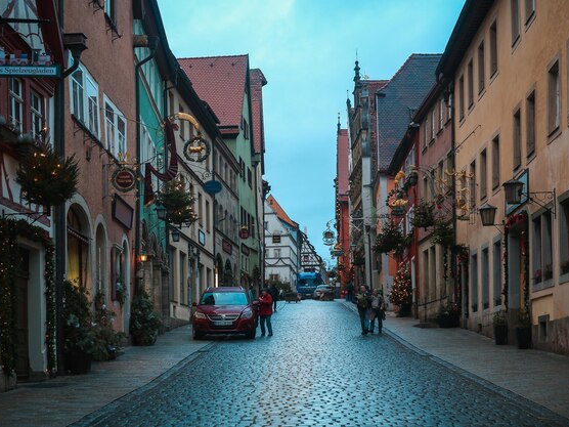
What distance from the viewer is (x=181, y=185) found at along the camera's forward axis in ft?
111

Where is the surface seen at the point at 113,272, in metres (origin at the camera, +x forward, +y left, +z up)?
(27.44, 4.29, -1.48)

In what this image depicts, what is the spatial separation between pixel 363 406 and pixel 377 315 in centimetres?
1992

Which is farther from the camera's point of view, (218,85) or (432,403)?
(218,85)

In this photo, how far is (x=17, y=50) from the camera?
18.1m

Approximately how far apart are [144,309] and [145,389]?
496 inches

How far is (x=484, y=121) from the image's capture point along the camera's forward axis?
31.7 metres

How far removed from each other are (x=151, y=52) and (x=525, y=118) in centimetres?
1117

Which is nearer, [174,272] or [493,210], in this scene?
[493,210]

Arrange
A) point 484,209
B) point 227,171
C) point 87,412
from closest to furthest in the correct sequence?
point 87,412 → point 484,209 → point 227,171

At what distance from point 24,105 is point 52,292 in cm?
341

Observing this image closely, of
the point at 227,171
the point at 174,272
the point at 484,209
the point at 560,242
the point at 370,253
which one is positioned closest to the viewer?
the point at 560,242

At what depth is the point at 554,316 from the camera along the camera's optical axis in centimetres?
2345

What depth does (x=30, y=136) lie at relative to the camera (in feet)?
58.1

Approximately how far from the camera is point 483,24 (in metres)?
31.8

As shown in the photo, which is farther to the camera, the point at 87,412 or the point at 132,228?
the point at 132,228

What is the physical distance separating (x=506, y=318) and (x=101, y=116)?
1111 centimetres

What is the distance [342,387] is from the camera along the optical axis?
16572 mm

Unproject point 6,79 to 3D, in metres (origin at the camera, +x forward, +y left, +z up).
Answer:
(17.70, 4.49, 2.17)

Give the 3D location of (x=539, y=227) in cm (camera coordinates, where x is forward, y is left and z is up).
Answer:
(2566, -595, -33)

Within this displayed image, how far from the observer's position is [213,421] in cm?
1241

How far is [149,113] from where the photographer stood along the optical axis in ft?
114

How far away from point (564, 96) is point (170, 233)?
19594 mm
